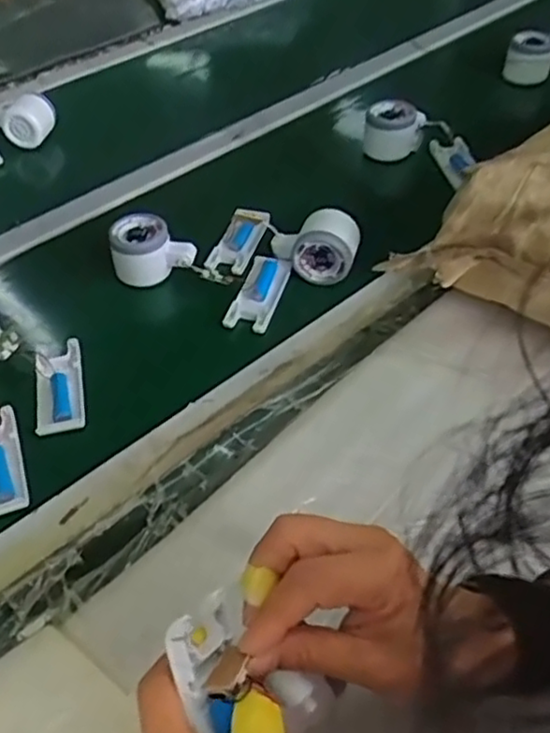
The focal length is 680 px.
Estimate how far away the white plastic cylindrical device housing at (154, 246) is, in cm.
69.1
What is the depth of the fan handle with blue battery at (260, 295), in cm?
66.0
